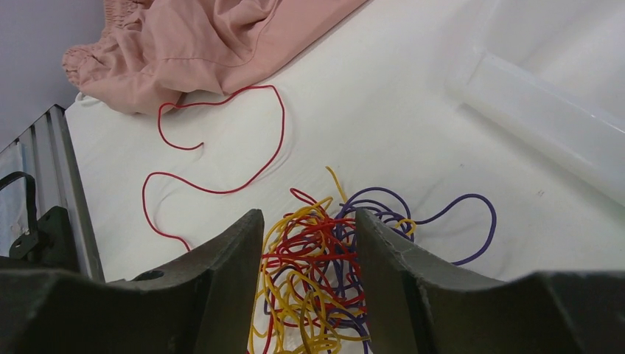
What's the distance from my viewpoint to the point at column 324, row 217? 18.8 centimeters.
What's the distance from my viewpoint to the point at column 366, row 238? 11.6 centimeters.
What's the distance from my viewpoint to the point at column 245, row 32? 31.6 centimeters.
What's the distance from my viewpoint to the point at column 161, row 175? 30.5 centimeters.
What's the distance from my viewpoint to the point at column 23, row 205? 37.4 centimeters.
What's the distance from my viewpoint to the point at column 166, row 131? 33.1 centimeters.
